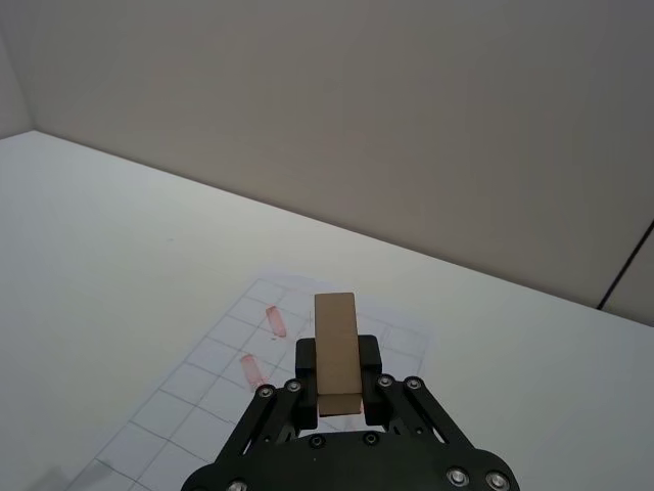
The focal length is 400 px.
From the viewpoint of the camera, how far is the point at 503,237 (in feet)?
1.50

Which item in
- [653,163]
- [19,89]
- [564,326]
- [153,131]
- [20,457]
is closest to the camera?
[20,457]

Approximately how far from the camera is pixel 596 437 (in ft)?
1.08

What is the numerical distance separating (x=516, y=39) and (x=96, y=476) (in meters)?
0.48

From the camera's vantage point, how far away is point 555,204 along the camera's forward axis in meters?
0.41

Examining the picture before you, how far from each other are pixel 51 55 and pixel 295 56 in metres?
0.42

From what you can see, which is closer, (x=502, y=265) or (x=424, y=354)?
(x=424, y=354)

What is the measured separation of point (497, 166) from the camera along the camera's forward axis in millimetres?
420

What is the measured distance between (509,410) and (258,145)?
41.9 centimetres

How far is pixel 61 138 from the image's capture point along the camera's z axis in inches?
27.32

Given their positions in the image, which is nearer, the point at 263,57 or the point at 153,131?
the point at 263,57

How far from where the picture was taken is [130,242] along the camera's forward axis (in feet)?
1.58

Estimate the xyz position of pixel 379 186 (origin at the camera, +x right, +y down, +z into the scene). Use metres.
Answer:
(0.067, -0.072, 0.493)

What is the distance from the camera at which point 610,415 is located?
1.134ft

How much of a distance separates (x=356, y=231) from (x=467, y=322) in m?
0.19

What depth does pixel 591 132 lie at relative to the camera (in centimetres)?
36.8

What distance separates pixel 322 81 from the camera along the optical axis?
17.83 inches

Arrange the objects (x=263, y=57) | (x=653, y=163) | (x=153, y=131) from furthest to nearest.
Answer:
(x=153, y=131)
(x=263, y=57)
(x=653, y=163)

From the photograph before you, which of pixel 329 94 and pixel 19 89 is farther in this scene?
pixel 19 89

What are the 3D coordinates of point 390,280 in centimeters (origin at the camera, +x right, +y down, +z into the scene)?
(7.6, 4.0, 46.5)

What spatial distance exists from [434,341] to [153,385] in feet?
0.86

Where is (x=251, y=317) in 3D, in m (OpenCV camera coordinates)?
(-0.073, 0.072, 0.405)

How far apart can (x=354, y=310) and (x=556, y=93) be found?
0.32 m
